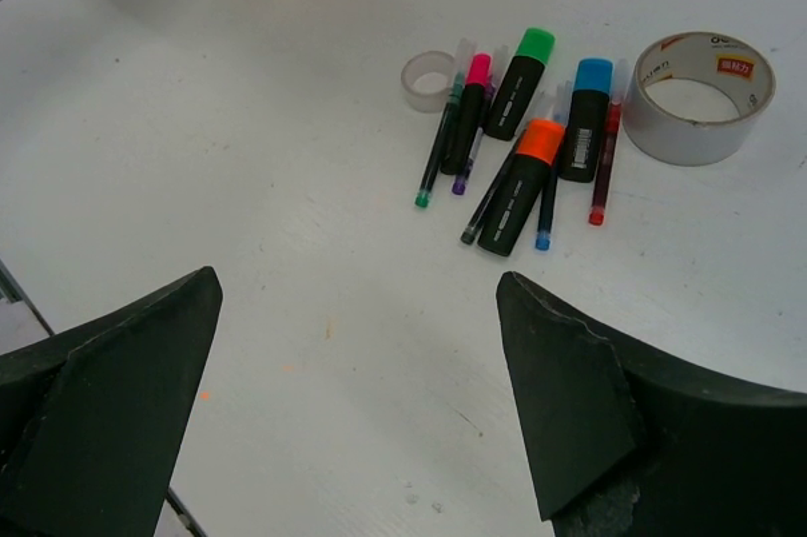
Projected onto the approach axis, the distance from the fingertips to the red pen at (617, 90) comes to 25 cm.
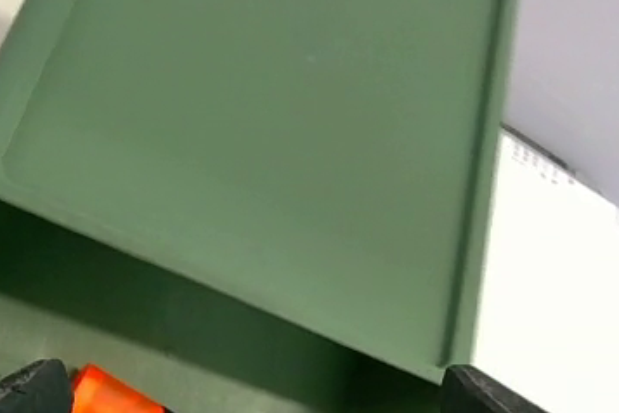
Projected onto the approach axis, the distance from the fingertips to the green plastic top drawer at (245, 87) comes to 12 cm.
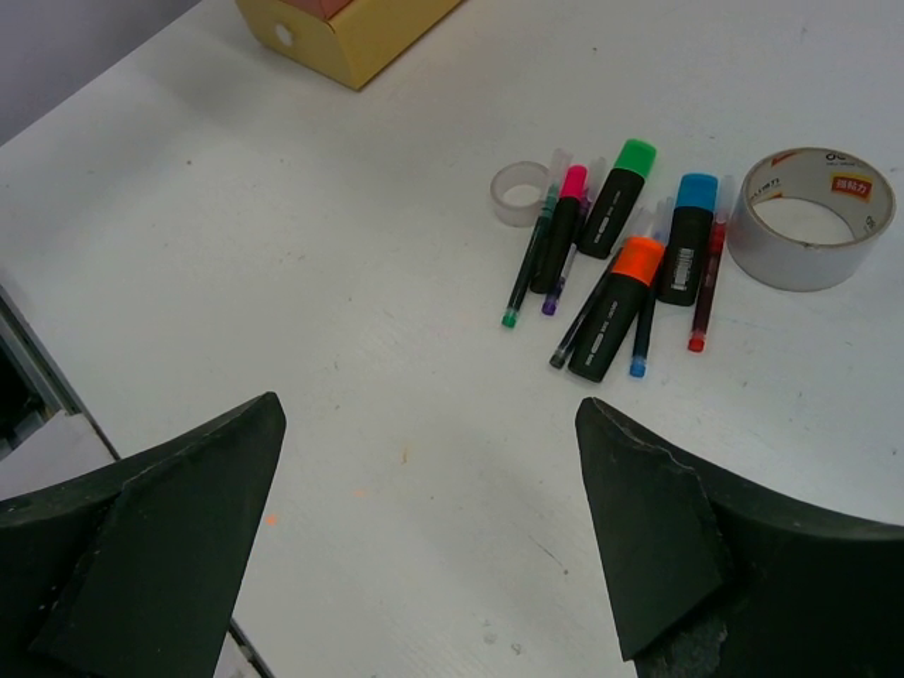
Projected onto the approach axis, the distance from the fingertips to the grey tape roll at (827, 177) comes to 24 cm.
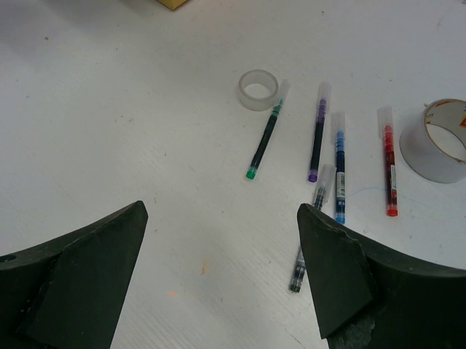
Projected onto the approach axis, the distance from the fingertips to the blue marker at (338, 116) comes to 20 cm.
